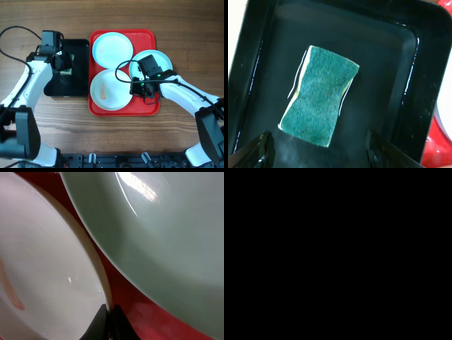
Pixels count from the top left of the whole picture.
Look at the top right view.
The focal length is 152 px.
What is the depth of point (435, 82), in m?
0.146
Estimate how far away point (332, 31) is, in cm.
17.0
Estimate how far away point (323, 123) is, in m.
0.144
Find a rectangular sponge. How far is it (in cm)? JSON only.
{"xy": [320, 95], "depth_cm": 14.4}
